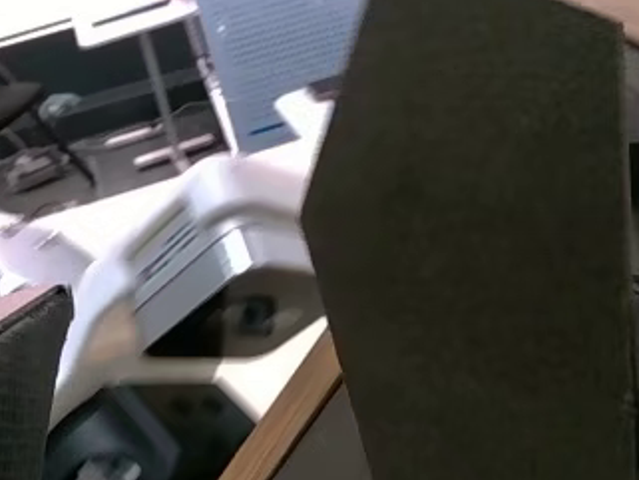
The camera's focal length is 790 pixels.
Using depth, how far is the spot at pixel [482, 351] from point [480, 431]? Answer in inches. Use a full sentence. In the real scene, the spot at pixel [482, 351] and point [480, 431] are separated by 0.5 inches, point to point.
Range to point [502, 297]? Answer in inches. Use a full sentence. The scene depth at point [502, 297] is 3.8 inches.
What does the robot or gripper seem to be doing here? It seems to be moving near a white machine on a table, but the exact task isn't clear.
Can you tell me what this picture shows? A tilted, slightly blurry indoor view with a large dark gripper finger in front, a white machine with dark openings on a white surface with a wooden edge, and a blue panel, a chair and table legs in the background.
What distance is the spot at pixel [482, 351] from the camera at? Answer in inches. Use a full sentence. Looking through the camera, the spot at pixel [482, 351] is about 4.0 inches away.
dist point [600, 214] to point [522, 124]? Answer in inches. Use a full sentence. The real-world distance between point [600, 214] and point [522, 124] is approximately 0.5 inches.
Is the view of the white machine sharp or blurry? Somewhat blurry
